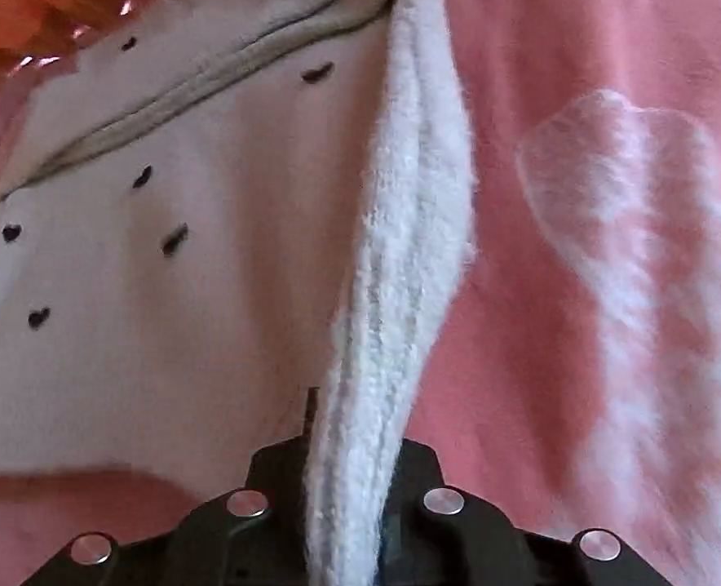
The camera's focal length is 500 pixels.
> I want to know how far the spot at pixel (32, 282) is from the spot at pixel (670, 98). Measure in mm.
Approximately 444 millimeters.
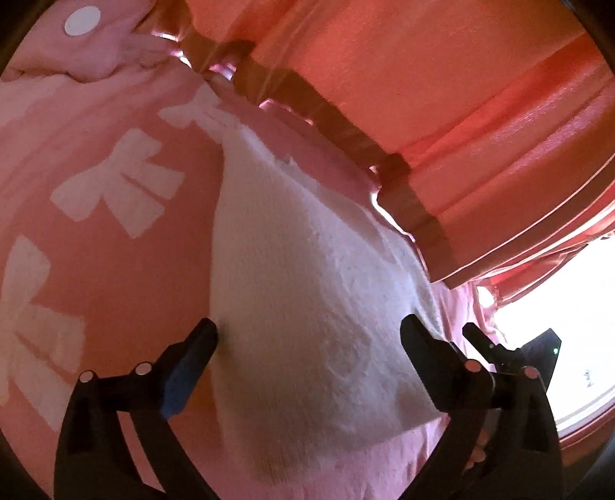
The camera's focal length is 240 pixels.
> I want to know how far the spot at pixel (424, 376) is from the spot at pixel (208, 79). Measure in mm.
Approximately 417 millimeters.
